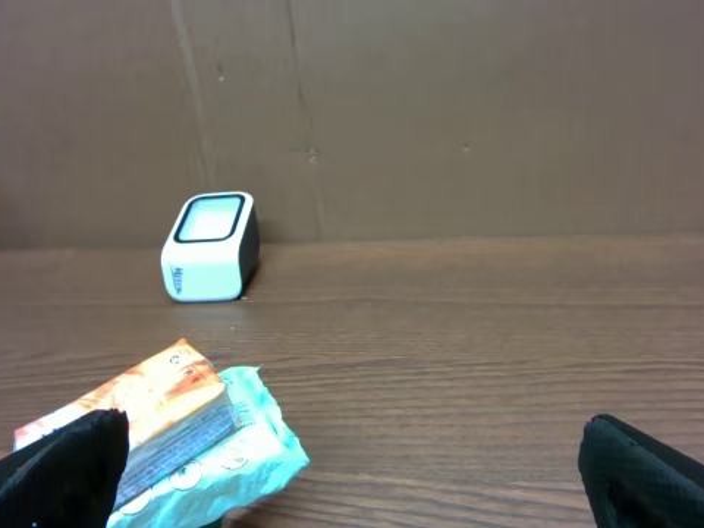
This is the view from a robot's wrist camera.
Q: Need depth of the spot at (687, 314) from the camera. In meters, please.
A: Around 0.414m.
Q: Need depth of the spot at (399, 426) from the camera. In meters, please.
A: Around 0.337m.
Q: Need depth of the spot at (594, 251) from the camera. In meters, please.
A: Around 0.541m.
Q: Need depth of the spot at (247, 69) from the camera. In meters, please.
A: Around 0.571m.
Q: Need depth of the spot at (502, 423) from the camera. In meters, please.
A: Around 0.329m.
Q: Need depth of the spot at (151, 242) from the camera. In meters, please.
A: Around 0.711m.
